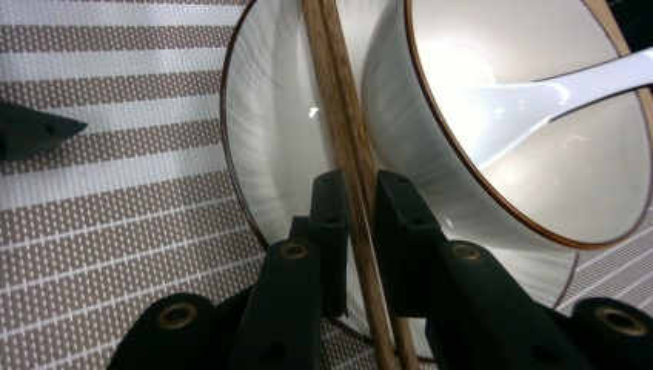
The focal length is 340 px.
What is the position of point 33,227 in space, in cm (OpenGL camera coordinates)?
(-9.5, -1.4, -10.8)

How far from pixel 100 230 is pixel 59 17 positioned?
8.5 centimetres

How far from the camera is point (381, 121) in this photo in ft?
0.347

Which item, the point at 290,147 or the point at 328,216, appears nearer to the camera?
the point at 328,216

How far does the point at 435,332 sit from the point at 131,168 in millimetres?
115

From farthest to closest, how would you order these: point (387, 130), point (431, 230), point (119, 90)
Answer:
point (119, 90) > point (387, 130) > point (431, 230)

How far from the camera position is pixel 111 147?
0.123 metres

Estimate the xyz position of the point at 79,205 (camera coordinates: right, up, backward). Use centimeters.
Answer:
(-8.5, -0.7, -11.4)

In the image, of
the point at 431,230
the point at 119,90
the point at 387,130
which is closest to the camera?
the point at 431,230

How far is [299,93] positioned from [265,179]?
0.047 meters

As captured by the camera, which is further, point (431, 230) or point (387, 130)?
point (387, 130)

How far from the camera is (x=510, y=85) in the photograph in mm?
143

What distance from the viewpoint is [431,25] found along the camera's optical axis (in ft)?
0.436

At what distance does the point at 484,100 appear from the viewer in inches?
5.68

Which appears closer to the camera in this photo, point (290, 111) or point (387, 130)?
point (387, 130)

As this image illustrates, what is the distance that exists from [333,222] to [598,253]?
0.729 ft

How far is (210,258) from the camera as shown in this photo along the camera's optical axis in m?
0.126

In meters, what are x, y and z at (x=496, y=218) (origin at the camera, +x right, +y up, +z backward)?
(0.047, -0.009, -0.091)

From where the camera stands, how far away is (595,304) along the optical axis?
2.31 inches

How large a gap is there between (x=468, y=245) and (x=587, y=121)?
111 mm

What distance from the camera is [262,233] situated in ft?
0.315

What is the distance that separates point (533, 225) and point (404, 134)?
42 millimetres

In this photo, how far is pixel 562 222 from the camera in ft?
0.407
